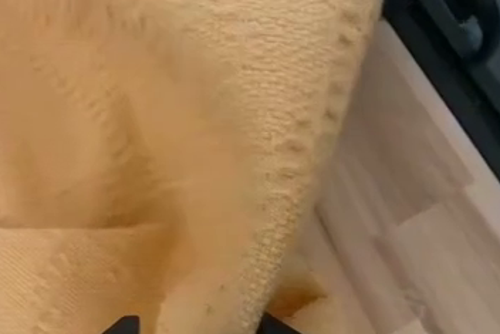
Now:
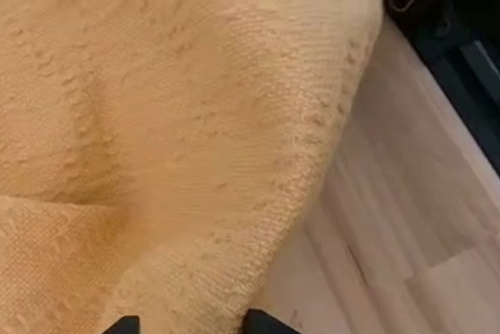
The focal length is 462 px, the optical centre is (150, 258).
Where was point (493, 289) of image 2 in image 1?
[460, 243]
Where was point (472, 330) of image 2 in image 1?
[440, 286]
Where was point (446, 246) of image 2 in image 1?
[412, 203]
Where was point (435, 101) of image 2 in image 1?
[397, 56]
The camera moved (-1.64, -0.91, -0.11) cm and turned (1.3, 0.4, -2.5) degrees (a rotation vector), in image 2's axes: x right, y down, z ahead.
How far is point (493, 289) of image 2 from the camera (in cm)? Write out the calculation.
Same point in image 1: (460, 243)
Lens distortion: too large to triangulate
Estimated depth ~ 19.0 cm
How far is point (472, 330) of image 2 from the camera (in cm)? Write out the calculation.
Same point in image 1: (440, 286)
Lens distortion: small
Corrected for the turn = (440, 286) rotated by (-1.3, -0.4, 2.5) degrees = (434, 309)
Parallax in x = 434 - 472 = -38 px
Pixels from centre = 434 - 150 = 284 px
Depth = (focal length * move right - pixels from centre * move ahead) / parallax = (462 * (-1.64) - 284 * (-0.11)) / (-38) = (-757.68 - (-31.24)) / (-38) = -726.44 / (-38) = 19.1 cm
